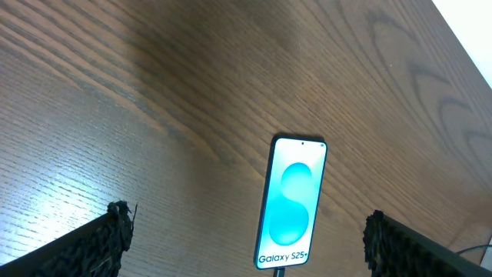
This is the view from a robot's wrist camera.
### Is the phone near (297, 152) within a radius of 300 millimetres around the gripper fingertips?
yes

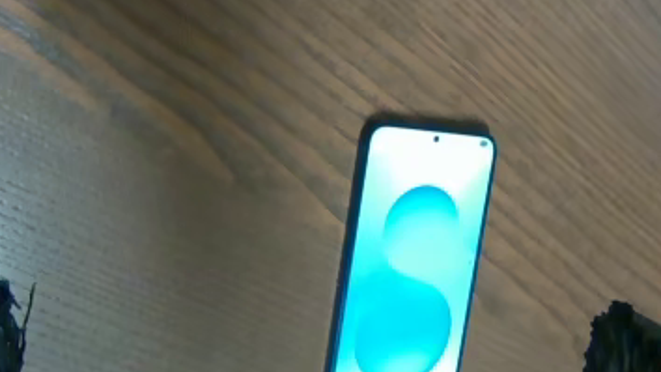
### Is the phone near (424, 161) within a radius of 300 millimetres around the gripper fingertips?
yes

